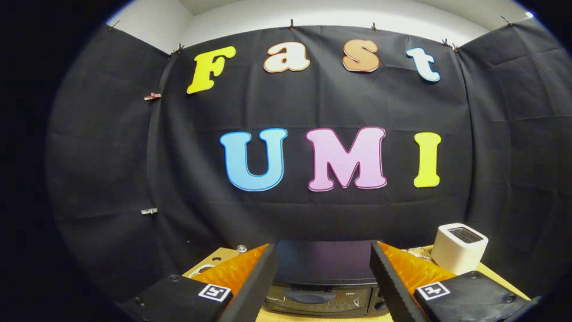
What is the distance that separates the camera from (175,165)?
3.127ft

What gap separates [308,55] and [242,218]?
100.7cm

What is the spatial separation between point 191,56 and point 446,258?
1807mm

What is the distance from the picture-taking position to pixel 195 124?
37.70 inches

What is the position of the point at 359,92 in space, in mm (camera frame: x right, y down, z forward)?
(342, -386, 830)

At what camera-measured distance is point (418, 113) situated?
775mm

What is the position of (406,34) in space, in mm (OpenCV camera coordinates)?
(710, -975, 796)

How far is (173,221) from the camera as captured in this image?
0.931 m

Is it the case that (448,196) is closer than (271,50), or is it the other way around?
(448,196)

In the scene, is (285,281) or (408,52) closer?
(285,281)

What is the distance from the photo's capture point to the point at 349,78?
2.756 feet

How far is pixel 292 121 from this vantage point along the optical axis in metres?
0.873

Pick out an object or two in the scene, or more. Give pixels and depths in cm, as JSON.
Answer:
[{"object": "white toaster", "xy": [458, 246], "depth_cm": 34.5}, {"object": "toaster oven", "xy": [322, 283], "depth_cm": 32.0}]

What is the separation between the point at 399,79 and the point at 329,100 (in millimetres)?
417

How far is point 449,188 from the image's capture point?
0.725 m

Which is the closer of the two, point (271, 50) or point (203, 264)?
point (203, 264)

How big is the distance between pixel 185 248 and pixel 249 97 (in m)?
1.022

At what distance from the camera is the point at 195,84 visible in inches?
38.75
